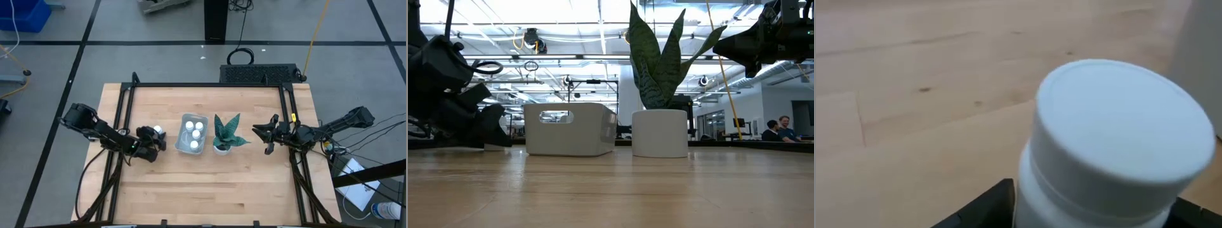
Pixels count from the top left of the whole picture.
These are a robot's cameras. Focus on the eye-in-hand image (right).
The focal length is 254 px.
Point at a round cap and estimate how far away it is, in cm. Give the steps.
Position in the image: (1123, 128)
Edges: (1035, 116), (1206, 165)
Apparent span = √((1206 − 1035)² + (165 − 116)²) = 178 px
Actual span ≈ 3.8 cm
Depth = focal length × actual span / apparent span = 254 × 3.8 / 178 = 5.4 cm
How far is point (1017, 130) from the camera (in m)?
0.133
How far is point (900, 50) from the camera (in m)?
0.165
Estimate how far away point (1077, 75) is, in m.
0.067
